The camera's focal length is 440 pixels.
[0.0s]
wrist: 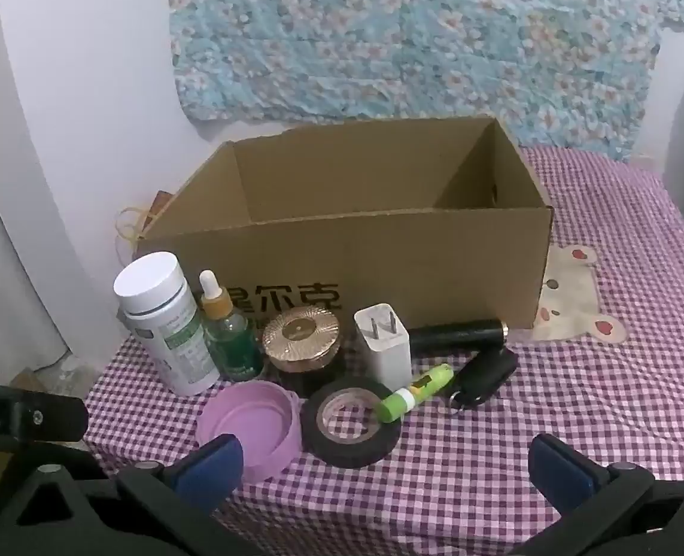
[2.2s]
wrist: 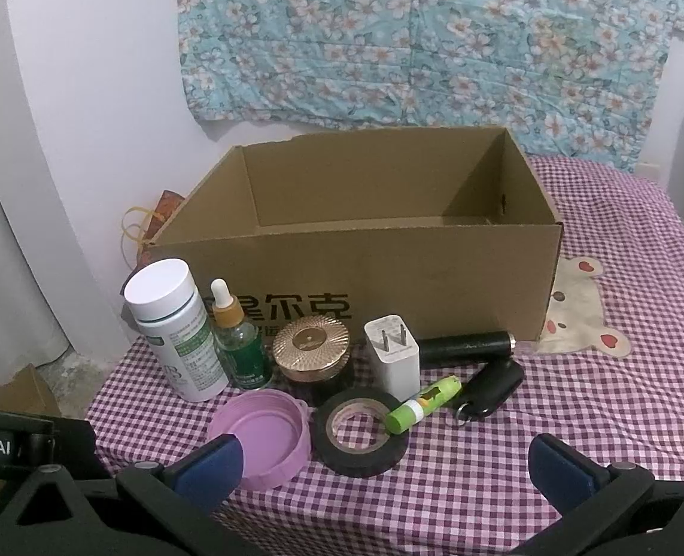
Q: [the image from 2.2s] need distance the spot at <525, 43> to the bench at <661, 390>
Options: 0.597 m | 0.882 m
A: 0.882 m
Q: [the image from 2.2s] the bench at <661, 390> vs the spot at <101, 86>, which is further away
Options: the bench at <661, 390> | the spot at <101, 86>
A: the spot at <101, 86>
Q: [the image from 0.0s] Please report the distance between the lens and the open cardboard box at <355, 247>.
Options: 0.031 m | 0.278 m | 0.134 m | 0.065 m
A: 0.278 m
